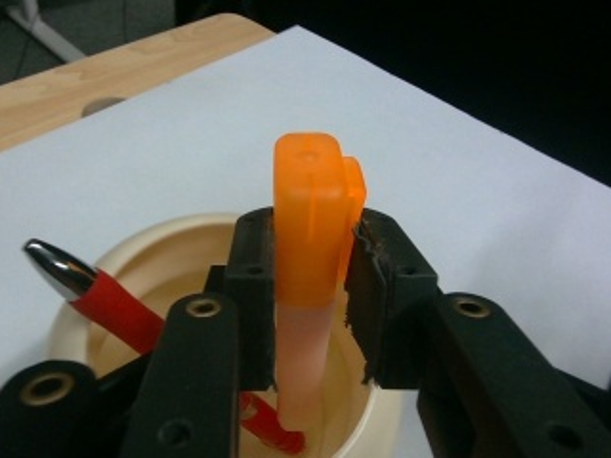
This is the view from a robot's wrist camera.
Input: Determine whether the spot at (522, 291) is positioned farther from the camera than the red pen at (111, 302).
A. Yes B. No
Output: A
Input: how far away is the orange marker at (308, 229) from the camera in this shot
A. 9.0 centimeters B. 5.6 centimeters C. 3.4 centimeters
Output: A
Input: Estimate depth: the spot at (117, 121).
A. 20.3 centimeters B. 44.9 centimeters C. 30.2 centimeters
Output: C
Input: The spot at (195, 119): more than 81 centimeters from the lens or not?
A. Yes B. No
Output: B
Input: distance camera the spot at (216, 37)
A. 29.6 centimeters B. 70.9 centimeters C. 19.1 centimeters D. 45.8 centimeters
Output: D
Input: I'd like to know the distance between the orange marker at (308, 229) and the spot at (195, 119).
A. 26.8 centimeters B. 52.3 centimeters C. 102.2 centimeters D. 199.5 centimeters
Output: A
